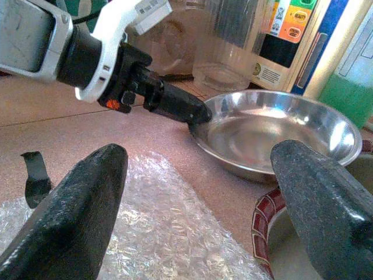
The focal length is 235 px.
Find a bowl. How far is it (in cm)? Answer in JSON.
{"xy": [274, 128], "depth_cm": 28.7}
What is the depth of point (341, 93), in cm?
27.1
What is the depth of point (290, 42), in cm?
31.4
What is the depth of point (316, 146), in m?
0.252
